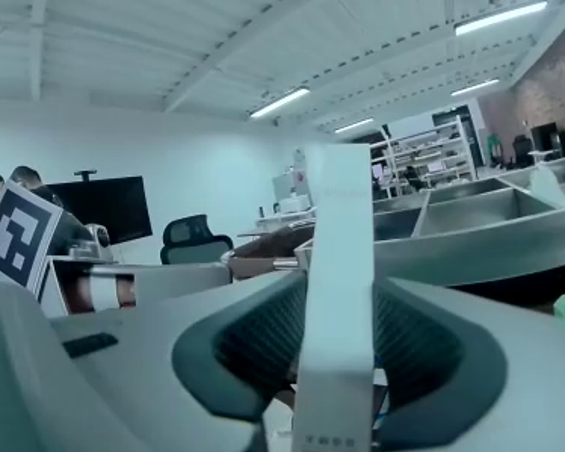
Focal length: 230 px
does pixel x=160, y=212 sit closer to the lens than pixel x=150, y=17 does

no

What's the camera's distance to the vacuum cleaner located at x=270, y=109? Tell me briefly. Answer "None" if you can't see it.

None

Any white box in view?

yes

